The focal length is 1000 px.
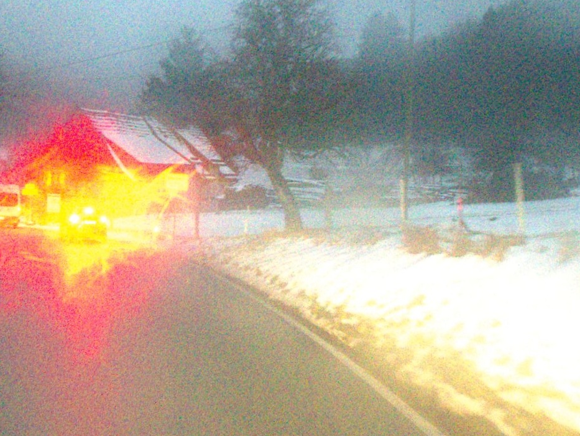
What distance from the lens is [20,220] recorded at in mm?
63205

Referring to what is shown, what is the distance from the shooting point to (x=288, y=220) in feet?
98.1

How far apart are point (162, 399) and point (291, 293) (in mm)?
9520

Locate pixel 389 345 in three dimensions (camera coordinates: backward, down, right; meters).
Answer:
(-10.87, 1.31, 1.07)

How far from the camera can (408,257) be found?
16.1 m

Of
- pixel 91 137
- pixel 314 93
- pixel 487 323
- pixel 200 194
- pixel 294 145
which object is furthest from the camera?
pixel 91 137

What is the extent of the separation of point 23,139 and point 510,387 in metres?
67.6

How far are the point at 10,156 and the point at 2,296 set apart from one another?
54.6 metres

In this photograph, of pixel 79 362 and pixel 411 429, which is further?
pixel 79 362

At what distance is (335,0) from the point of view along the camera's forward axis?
29142 millimetres

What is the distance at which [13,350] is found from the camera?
37.8 feet

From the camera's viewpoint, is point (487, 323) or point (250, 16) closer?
point (487, 323)

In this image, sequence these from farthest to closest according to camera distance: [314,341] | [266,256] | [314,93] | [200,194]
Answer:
[200,194]
[314,93]
[266,256]
[314,341]

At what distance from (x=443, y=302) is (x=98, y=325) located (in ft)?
16.4

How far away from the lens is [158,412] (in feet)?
25.7

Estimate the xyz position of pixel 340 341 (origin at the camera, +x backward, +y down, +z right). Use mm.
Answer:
(-12320, 1436, 624)

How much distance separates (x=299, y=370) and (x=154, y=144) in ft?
103

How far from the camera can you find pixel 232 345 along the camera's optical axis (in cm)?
1171

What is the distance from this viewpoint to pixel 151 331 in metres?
13.1

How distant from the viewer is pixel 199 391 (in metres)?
8.75

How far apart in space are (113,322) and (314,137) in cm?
1462

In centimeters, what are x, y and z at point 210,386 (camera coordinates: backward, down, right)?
(-895, 143, -71)

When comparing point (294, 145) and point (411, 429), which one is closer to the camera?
point (411, 429)
